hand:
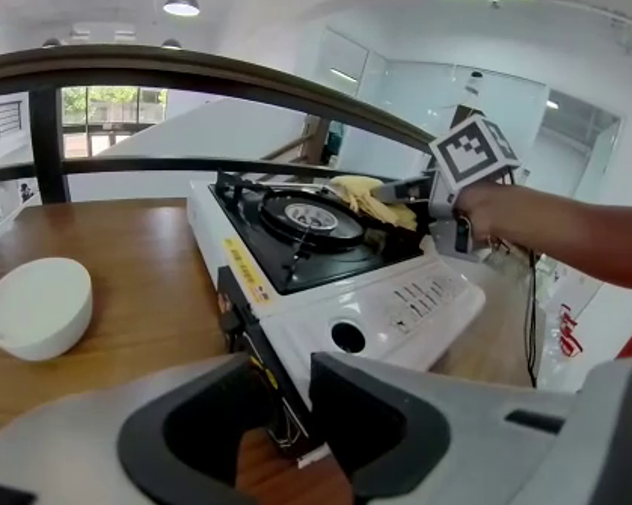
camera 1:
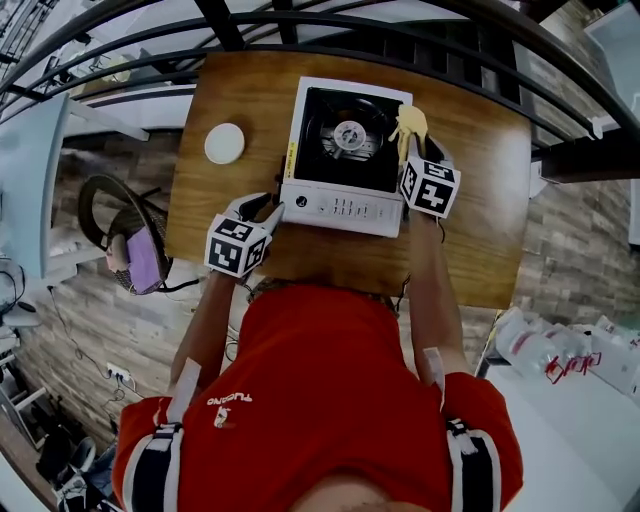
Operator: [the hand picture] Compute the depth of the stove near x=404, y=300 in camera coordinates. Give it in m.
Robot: 0.186 m.
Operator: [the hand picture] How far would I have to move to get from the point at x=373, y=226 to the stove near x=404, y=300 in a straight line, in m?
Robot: 0.127 m.
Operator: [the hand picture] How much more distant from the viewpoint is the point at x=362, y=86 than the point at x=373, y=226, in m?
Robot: 3.198 m.
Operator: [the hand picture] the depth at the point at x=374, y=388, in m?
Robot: 0.072 m.
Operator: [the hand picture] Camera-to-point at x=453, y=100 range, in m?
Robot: 2.747 m.
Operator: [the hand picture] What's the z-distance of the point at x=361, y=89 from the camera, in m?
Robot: 3.517 m.
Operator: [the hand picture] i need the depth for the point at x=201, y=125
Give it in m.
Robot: 1.711 m.
